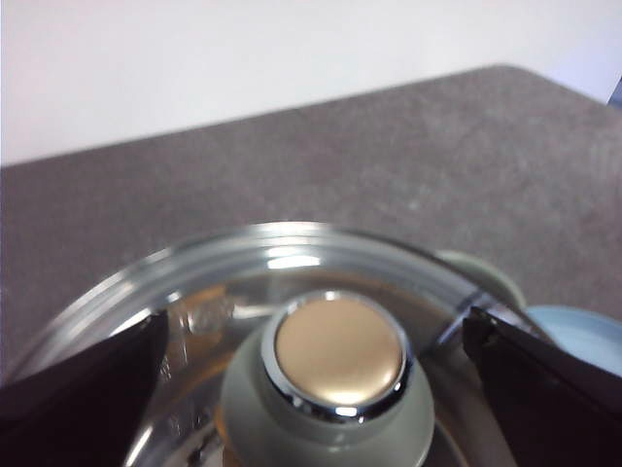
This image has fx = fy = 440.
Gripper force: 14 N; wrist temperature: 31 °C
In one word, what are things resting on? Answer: Table
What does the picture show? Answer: A close-up of a shiny lid with a round knob between two dark gripper fingers, with a dark grey surface and a pale background behind it.
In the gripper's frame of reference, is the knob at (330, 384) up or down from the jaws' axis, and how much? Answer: 1.5 cm down
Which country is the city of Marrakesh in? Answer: Morocco
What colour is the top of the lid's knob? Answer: Tan or light brown
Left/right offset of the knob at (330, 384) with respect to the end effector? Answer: 0.4 cm to the right
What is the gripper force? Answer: The gripper force is 14 N.
